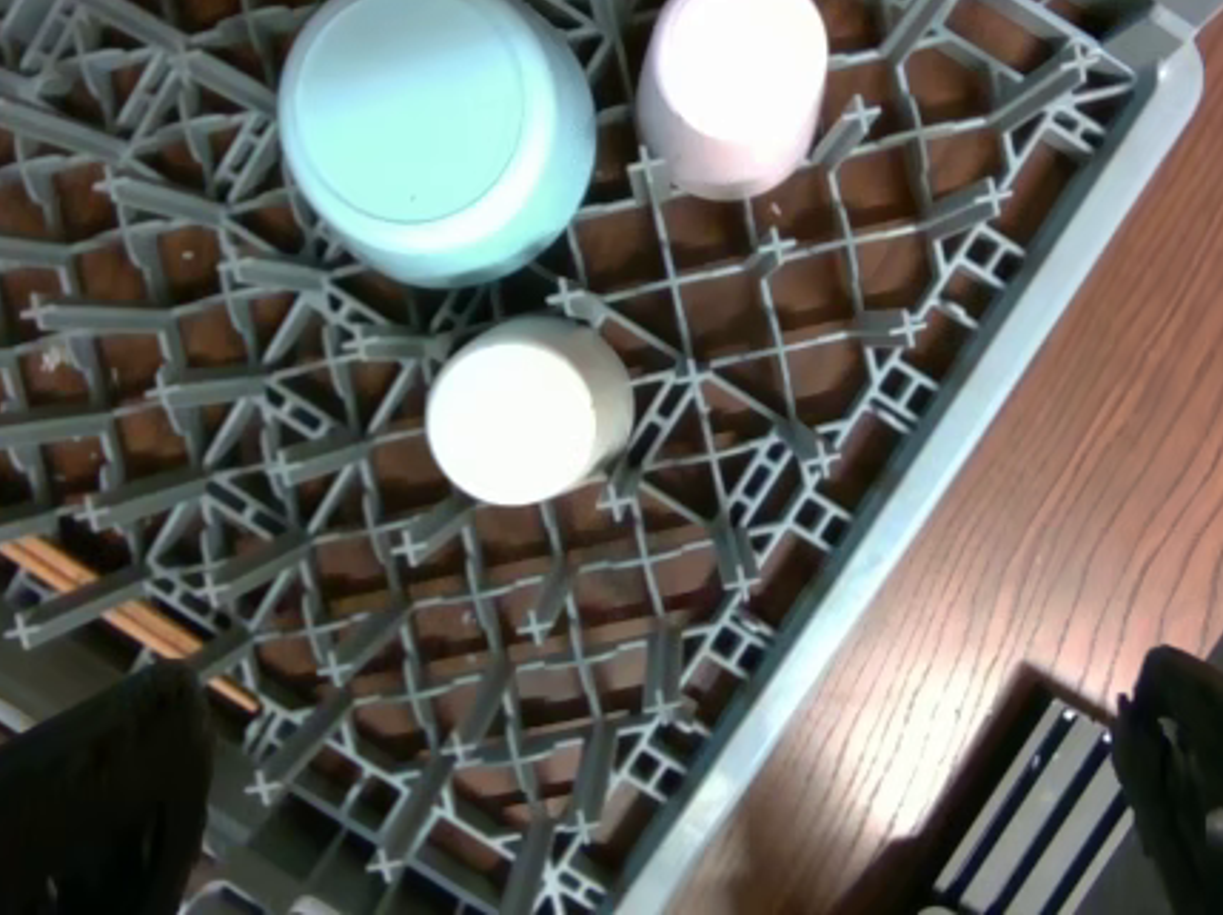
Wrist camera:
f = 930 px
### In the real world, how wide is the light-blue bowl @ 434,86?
112 millimetres

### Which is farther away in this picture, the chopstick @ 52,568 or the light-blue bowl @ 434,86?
the chopstick

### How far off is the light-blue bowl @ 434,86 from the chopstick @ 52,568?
284 millimetres

